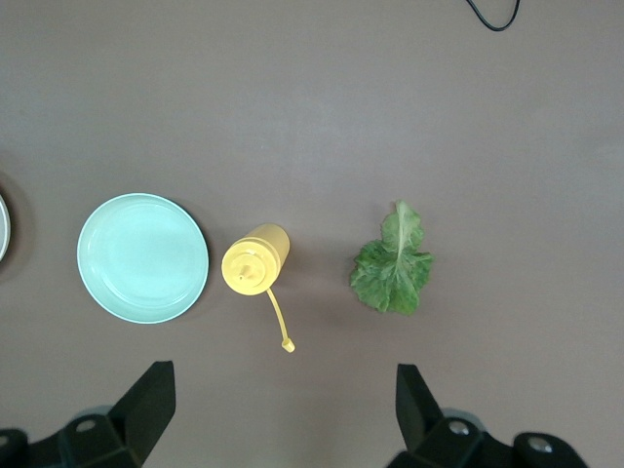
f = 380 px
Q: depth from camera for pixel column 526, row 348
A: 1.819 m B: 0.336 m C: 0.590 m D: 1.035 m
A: C
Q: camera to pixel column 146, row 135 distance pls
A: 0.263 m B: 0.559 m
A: B
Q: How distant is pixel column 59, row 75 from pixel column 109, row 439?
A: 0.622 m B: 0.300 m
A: A
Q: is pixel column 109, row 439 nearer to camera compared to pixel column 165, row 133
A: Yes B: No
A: A
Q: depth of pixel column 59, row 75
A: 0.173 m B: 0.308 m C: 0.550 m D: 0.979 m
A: C
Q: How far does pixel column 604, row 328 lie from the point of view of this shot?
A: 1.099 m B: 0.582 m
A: B
